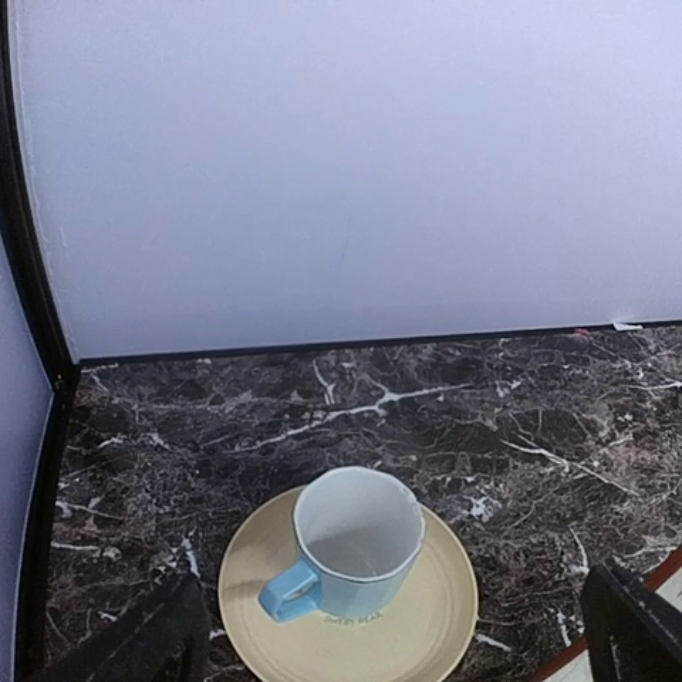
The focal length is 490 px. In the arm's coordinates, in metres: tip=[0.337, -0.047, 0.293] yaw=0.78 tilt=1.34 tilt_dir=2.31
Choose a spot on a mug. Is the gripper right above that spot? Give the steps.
Mug: pixel (358, 517)
Where the gripper would land: below the image
Error right in the image ≈ 0.008 m
Error up in the image ≈ 0.149 m
Image right, in the arm's axes = (cos(yaw), sin(yaw)) = (cos(0.78), sin(0.78)) = (0.711, 0.703)
Image up, in the arm's axes = (-sin(yaw), cos(yaw)) = (-0.703, 0.711)
Move = error right × image right + error up × image up = 0.008 × (0.711, 0.703) + 0.149 × (-0.703, 0.711) = (-0.099, 0.112) m
New position = tip + move = (0.337, -0.047) + (-0.099, 0.112) = (0.238, 0.065) m
Distance to move = √((-0.099)² + 0.112²) = 0.149 m
Lined up (within 0.02 m)? 0.149 ≥ 0.02, so no
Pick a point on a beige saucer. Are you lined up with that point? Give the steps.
Beige saucer: pixel (412, 642)
Where the gripper would land: below the image
Error right in the image ≈ 0.059 m
Error up in the image ≈ 0.078 m
Image right, in the arm's axes = (cos(yaw), sin(yaw)) = (cos(0.78), sin(0.78)) = (0.711, 0.703)
Image up, in the arm's axes = (-sin(yaw), cos(yaw)) = (-0.703, 0.711)
Move = error right × image right + error up × image up = 0.059 × (0.711, 0.703) + 0.078 × (-0.703, 0.711) = (-0.013, 0.097) m
New position = tip + move = (0.337, -0.047) + (-0.013, 0.097) = (0.324, 0.050) m
Distance to move = √((-0.013)² + 0.097²) = 0.098 m
Lined up (within 0.02 m)? 0.098 ≥ 0.02, so no
